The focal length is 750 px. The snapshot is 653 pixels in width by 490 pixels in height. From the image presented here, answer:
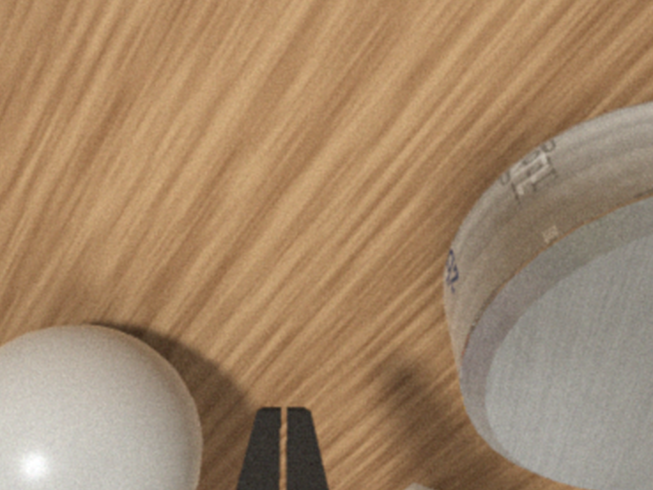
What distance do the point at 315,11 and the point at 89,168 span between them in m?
0.06

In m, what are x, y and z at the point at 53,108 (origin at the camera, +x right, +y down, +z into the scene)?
(-0.052, -0.026, 0.145)

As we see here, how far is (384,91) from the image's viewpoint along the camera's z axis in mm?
144

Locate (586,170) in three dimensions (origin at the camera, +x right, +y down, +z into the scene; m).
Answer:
(0.046, -0.013, 0.134)

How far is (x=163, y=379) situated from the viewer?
16.0cm

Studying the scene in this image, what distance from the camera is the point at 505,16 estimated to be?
135 mm

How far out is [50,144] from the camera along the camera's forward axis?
0.490 feet

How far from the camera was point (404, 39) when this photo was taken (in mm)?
137

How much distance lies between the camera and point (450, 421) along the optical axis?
0.675 feet

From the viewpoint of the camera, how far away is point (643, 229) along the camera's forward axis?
0.12 meters

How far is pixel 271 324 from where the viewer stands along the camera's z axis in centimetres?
18.1
